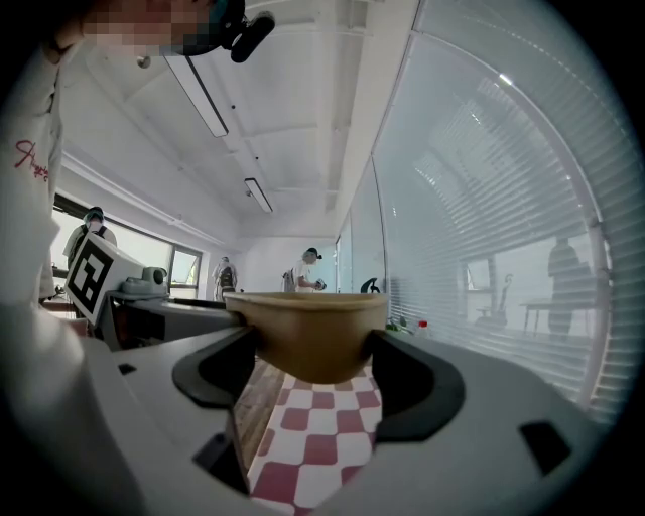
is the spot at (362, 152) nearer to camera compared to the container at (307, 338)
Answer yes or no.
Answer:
No
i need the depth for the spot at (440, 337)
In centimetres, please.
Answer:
49.9
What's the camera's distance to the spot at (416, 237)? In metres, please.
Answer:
0.729
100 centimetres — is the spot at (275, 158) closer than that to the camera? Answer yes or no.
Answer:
No
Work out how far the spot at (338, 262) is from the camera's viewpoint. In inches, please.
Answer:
150.0
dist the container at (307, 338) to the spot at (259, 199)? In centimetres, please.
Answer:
335.0
